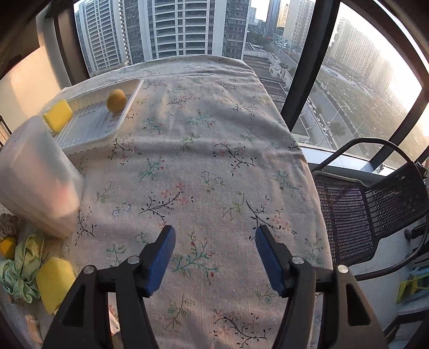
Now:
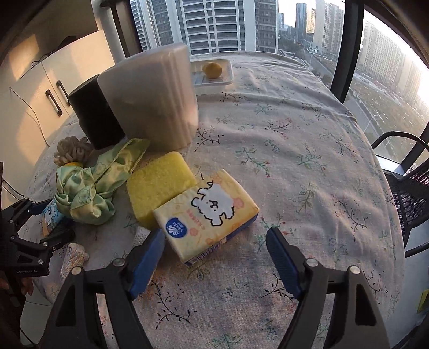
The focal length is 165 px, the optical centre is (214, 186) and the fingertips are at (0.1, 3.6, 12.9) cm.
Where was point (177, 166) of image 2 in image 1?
[57, 277]
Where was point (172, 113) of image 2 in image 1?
[41, 215]
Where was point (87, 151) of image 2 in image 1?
[13, 227]
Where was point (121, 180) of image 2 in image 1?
[35, 269]
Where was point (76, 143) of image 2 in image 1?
[4, 222]
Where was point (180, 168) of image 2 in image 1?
[58, 279]
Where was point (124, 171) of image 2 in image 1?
[35, 261]
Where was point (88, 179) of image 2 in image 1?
[15, 275]
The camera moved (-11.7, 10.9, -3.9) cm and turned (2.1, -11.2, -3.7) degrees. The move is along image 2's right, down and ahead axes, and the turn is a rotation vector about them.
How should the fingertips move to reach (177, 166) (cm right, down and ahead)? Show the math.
Match in image 1: (57, 277)
Lens distortion: too large to triangulate
Depth by eye ≈ 15.8 cm
Right of the camera = (x - centre x) · depth / focal length = (177 - 214) · 15.8 / 165 = -3.5 cm
Down from the camera = (y - centre y) · depth / focal length = (166 - 186) · 15.8 / 165 = -1.9 cm
From the fingertips = (right, down, depth) - fingertips = (-3.5, -1.9, 15.8) - (0.1, 3.6, 12.9) = (-3.6, -5.5, 2.9) cm
Between the fingers? no
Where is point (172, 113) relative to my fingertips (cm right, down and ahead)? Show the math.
Match in image 1: (41, 215)
Lens distortion: too large to triangulate
Depth by eye ≈ 16.7 cm
Right of the camera ≈ -4.7 cm
Down from the camera ≈ -8.1 cm
From the fingertips = (right, down, depth) - fingertips = (-4.7, -8.1, 16.7) - (0.1, 3.6, 12.9) = (-4.8, -11.7, 3.8) cm
Between the fingers? no
